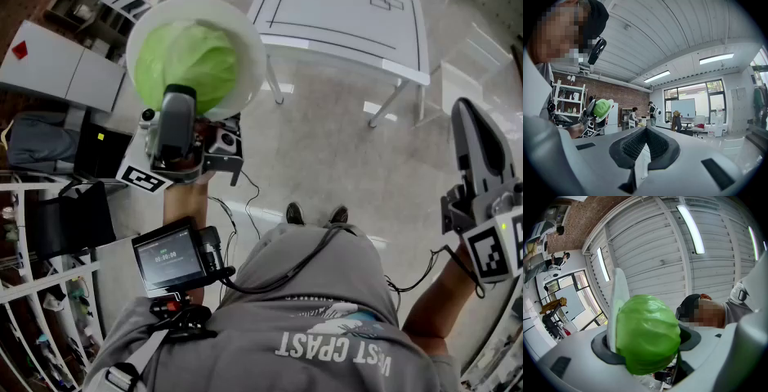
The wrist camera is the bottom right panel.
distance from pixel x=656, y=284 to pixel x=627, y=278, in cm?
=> 94.9 cm
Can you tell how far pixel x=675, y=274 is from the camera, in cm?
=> 130.5 cm
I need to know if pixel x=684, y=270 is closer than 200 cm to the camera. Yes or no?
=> Yes
